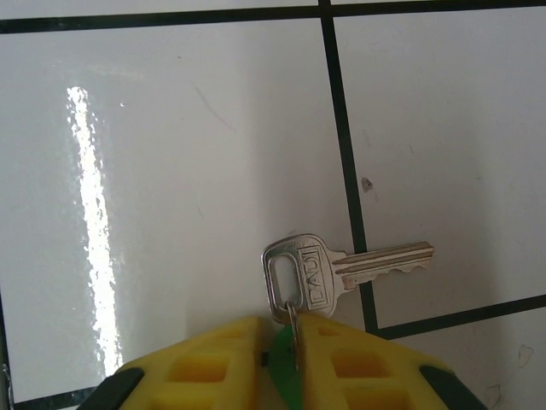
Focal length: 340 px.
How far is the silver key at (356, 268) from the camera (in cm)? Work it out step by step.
True span ≈ 5.2 cm
Edges: (266, 283), (431, 257)
Apparent span = √((431 - 266)² + (283 - 257)²) = 167 px
Distance = focal length · true span / apparent span = 340 · 5.2 / 167 = 10.6 cm
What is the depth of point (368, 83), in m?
0.10
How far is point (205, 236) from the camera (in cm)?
9.5
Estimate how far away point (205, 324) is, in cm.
9.4
